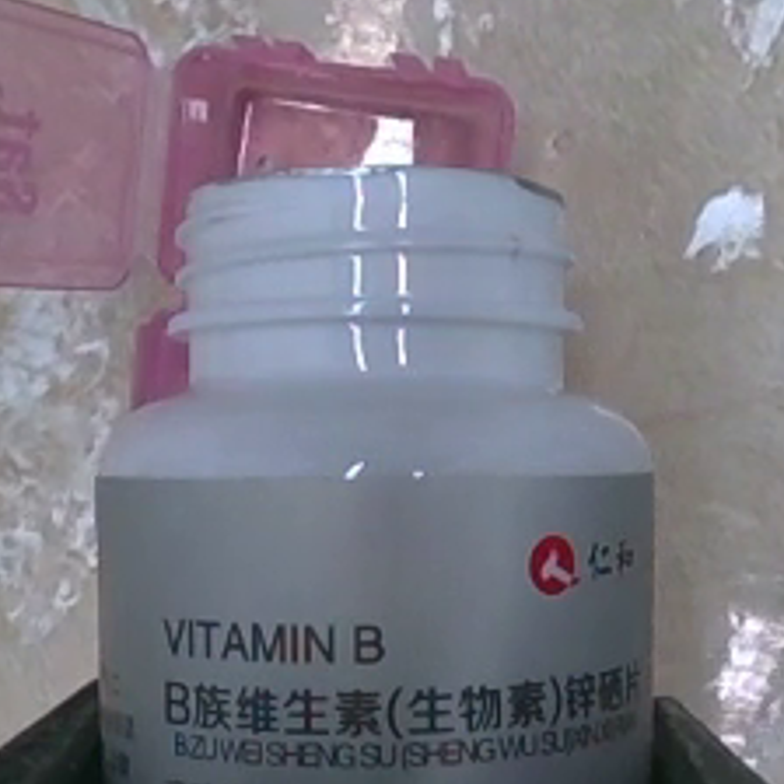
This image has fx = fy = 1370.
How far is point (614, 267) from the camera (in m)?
0.173
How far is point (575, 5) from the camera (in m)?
0.168
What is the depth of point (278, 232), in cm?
11.4
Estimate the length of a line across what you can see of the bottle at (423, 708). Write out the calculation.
Physical size ≈ 4.7 cm
Edge pixels: (106, 708), (649, 708)
Size in pixels = 649 - 106 = 543 px
